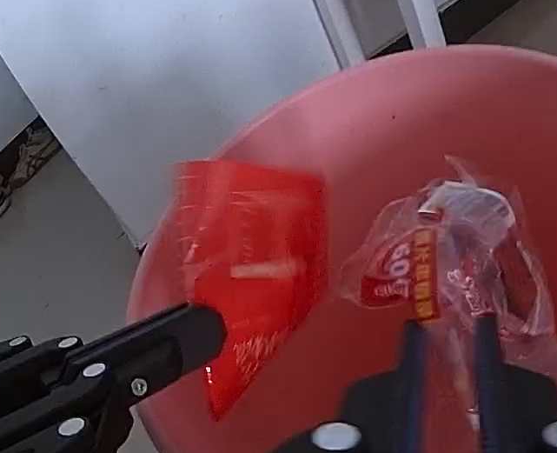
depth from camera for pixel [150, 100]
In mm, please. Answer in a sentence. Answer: The z-distance from the camera to pixel [150, 100] is 908 mm.
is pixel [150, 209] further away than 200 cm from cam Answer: no
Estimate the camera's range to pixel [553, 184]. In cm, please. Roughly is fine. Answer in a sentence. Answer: In this image, the depth of pixel [553, 184] is roughly 23 cm.
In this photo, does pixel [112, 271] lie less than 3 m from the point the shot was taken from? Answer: yes
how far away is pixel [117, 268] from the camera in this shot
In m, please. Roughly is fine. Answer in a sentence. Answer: From the lens, pixel [117, 268] is about 1.20 m away.
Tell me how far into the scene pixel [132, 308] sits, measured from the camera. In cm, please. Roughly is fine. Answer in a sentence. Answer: Seen from the camera, pixel [132, 308] lies at a depth of 22 cm.
